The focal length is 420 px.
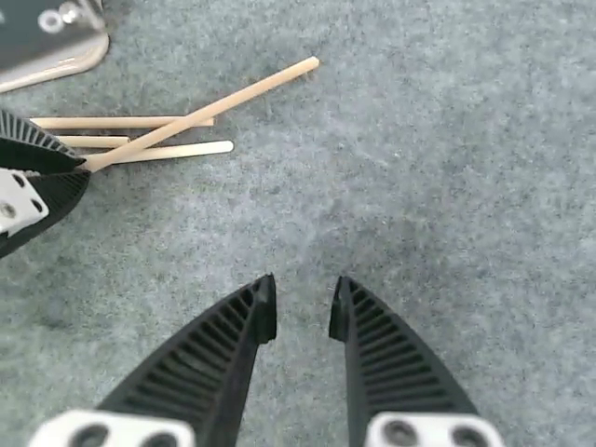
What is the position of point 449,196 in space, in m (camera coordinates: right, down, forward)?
(0.073, -0.011, 0.200)

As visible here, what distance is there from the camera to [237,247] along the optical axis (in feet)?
0.654

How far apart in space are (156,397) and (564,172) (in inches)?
7.95

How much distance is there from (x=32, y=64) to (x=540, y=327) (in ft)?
0.917

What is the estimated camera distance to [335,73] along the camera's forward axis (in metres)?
0.222

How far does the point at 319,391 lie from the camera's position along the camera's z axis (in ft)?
0.585

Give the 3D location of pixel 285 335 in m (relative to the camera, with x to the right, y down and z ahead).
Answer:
(-0.004, 0.051, 0.186)

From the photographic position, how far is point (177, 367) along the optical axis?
0.302 feet

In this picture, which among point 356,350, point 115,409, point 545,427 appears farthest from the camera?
point 545,427

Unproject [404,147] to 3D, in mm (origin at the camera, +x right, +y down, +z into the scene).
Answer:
(54, -36, 208)

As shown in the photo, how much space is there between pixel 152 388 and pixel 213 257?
0.115 meters

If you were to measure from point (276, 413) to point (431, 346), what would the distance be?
72 mm

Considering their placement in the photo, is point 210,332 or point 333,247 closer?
point 210,332

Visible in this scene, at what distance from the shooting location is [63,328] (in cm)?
19.4

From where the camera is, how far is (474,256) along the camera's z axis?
0.191 meters

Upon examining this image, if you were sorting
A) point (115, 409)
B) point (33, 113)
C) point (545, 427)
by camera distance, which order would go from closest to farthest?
point (115, 409) → point (545, 427) → point (33, 113)

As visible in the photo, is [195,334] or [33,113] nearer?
[195,334]

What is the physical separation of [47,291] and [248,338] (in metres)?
0.138

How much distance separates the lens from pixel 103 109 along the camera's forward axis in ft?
0.737

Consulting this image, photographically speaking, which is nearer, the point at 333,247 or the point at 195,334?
the point at 195,334

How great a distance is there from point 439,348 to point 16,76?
253 millimetres

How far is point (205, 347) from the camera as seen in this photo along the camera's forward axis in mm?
99

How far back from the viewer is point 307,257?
196 millimetres
